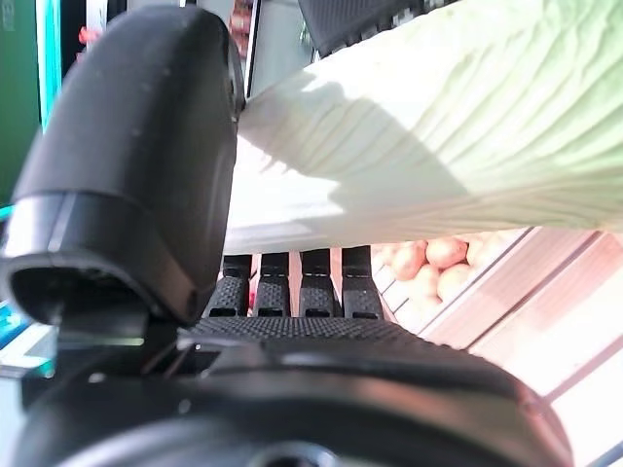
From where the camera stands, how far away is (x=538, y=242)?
27.2cm

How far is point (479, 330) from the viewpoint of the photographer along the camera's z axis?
11.93 inches

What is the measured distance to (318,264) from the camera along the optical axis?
11.7 cm

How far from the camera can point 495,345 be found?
30.4 centimetres

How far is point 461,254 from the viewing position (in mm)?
370

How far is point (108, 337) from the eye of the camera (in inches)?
1.84

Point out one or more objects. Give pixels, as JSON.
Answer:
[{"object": "cabbage", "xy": [438, 125]}]

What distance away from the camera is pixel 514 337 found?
293 mm

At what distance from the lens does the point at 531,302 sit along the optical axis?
292mm
